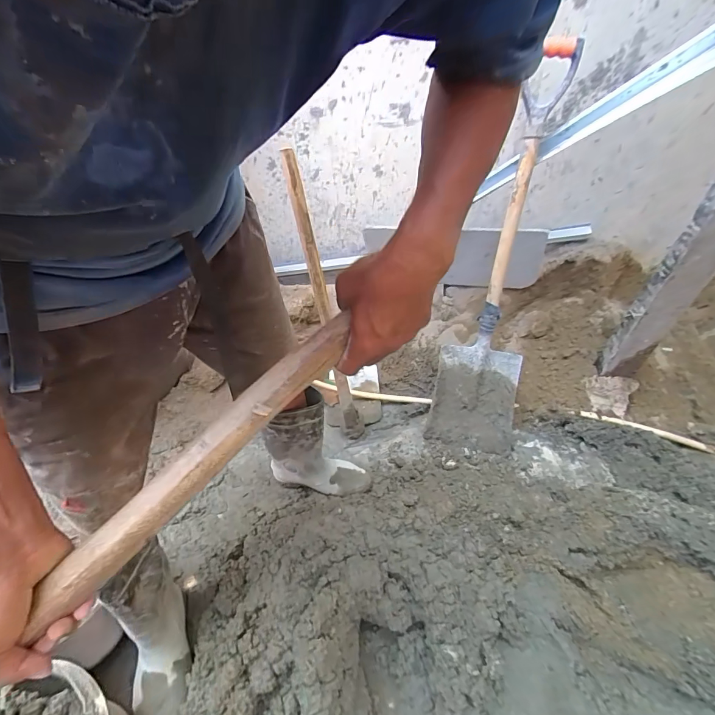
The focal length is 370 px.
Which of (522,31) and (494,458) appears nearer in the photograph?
(522,31)

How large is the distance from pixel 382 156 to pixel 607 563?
1.184 m

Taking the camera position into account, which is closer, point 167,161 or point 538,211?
point 167,161

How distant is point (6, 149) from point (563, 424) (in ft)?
4.178

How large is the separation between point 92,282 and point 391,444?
0.906 metres

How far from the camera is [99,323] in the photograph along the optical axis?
0.437m

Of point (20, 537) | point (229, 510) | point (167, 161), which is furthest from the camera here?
point (229, 510)

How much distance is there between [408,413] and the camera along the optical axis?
1.209m

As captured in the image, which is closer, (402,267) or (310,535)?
(402,267)

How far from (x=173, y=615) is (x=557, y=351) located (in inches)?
48.66

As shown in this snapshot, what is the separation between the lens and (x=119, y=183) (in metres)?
0.245

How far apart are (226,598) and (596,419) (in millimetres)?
1067

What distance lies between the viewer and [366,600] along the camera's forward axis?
707 millimetres

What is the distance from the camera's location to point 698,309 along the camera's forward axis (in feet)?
4.340

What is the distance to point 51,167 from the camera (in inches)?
7.50

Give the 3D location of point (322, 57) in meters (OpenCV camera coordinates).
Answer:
(-0.024, -0.209, 0.261)

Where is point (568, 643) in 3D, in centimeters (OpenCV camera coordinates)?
(41.8, 56.7, 74.3)

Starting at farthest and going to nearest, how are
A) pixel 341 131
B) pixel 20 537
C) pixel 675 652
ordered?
pixel 341 131
pixel 675 652
pixel 20 537

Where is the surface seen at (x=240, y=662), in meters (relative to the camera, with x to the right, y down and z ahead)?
(-0.204, 0.534, 0.656)

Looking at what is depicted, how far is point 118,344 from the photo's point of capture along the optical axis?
45.7cm

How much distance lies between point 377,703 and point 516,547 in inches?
15.95

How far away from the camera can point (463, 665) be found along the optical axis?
67.1cm

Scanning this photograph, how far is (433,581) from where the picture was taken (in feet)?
2.400
